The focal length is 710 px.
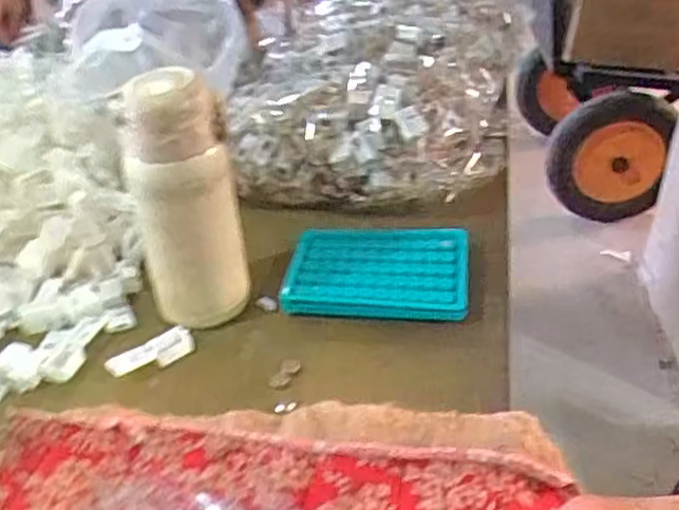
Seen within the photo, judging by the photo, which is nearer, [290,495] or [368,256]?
[290,495]

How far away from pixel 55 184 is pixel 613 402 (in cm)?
108.5

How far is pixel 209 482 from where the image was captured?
39.1cm

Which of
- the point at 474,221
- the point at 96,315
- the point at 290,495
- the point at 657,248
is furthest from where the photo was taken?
the point at 657,248

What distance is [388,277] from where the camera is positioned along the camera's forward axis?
0.523m

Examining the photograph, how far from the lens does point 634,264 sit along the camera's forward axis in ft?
5.423

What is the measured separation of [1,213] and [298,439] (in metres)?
0.326

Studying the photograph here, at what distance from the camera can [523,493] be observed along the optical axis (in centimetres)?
37.8

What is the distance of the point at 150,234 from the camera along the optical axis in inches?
18.44

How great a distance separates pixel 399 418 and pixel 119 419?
0.165 meters

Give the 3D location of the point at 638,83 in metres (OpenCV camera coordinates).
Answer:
(0.721, -0.413, 1.727)

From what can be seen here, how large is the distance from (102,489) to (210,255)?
0.161 meters

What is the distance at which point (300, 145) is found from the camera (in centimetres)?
60.0

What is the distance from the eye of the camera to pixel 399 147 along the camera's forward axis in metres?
0.580

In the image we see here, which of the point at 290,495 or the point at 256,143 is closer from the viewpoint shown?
the point at 290,495

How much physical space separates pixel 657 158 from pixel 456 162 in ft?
4.346

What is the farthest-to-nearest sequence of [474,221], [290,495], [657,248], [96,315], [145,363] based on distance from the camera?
[657,248] > [474,221] > [96,315] > [145,363] > [290,495]

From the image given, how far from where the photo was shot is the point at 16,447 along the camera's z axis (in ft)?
1.367

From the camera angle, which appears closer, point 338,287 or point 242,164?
point 338,287

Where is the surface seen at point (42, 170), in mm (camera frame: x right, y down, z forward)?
(-247, -70, 589)

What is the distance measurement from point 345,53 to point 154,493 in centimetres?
48.4

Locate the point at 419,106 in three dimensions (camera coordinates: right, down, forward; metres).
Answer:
(0.065, -0.122, 0.582)

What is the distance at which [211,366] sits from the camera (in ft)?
1.575
